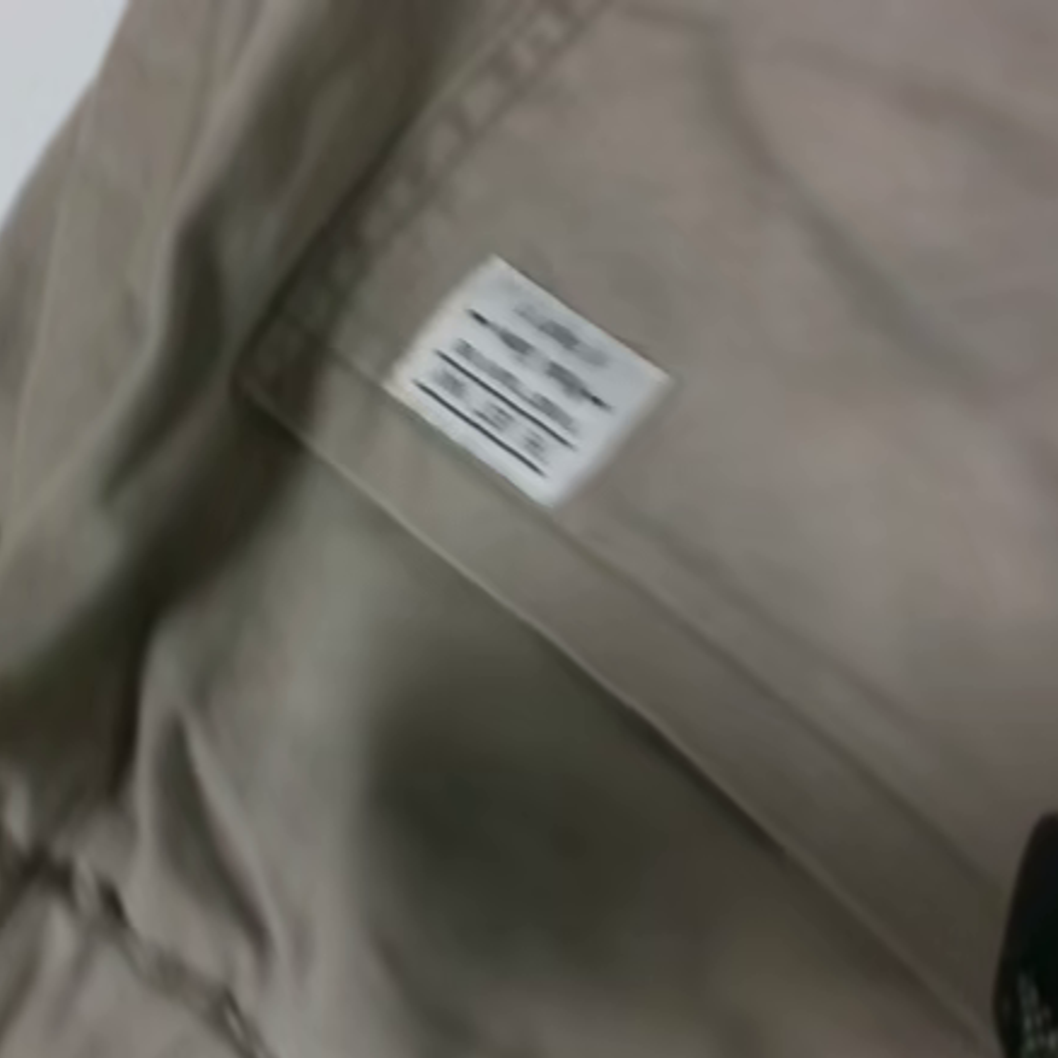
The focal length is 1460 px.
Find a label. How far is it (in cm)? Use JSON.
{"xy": [530, 378], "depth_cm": 21.8}
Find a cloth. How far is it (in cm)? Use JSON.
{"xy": [515, 725], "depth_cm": 20.5}
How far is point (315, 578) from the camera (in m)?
0.224
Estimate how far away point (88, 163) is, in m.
0.251
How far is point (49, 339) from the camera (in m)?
0.249
